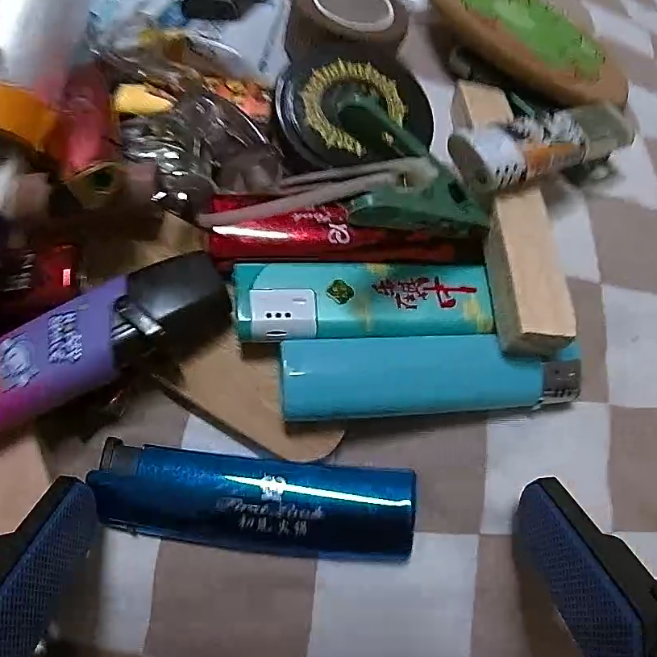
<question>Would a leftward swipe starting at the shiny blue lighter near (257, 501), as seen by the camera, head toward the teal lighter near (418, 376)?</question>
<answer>no</answer>
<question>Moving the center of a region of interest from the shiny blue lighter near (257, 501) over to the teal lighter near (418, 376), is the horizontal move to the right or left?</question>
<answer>right</answer>
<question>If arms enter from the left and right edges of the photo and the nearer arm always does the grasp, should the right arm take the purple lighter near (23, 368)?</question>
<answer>no</answer>
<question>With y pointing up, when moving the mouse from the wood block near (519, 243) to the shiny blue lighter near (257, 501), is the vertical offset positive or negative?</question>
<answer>negative</answer>
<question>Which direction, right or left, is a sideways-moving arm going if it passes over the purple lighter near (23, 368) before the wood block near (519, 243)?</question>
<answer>right</answer>
